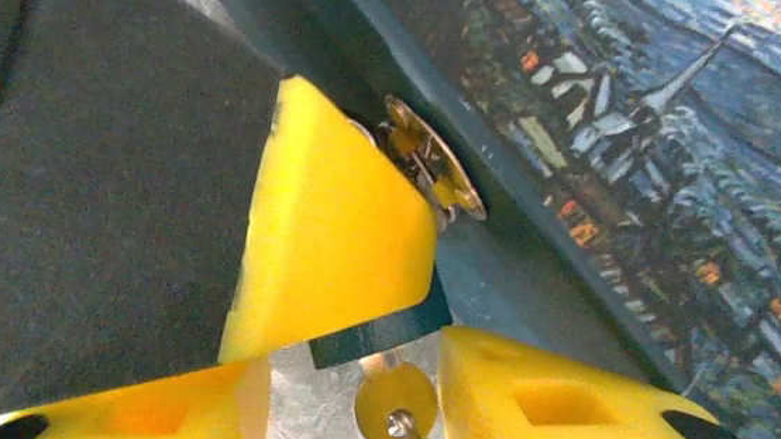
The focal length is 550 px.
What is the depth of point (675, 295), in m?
0.069
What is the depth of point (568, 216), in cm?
7.0
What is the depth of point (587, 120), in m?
0.072
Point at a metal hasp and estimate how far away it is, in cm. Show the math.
Position in the image: (420, 153)
Opposite edges: (386, 105), (461, 208)
Size in the image = √((461 − 386)² + (208 − 105)²) = 127 px
Actual size ≈ 2.0 cm
Distance from the camera = focal length × actual size ÷ size in the image = 550 × 2.0 ÷ 127 = 8.7 cm
